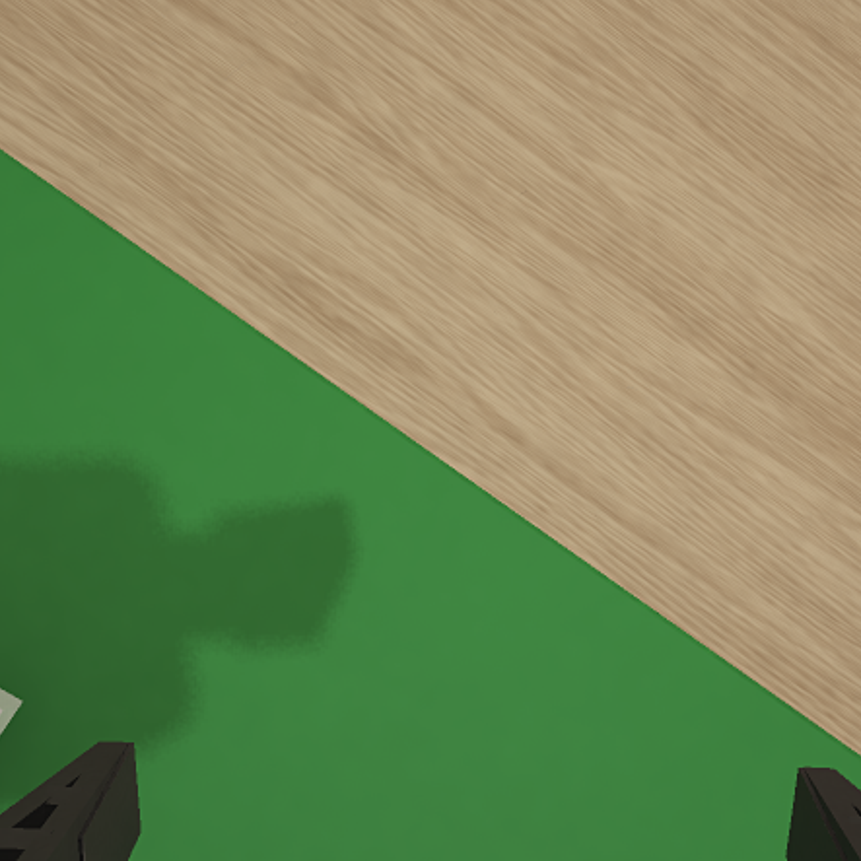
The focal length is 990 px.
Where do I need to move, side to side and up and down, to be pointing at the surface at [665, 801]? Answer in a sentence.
The end effector points straight at the surface at [665, 801] after shifting 53 millimeters right and 101 millimeters down.
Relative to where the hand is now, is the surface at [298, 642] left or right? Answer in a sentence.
To line up with the surface at [298, 642], the gripper must shift left.
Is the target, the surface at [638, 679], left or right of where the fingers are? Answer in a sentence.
Relative to my fingers, the surface at [638, 679] is on my right.
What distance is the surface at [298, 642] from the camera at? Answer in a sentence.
The surface at [298, 642] appears at a camera distance of 256 millimeters.
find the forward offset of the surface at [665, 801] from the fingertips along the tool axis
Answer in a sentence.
The approach depth from the fingertips to the surface at [665, 801] is about 127 millimeters.
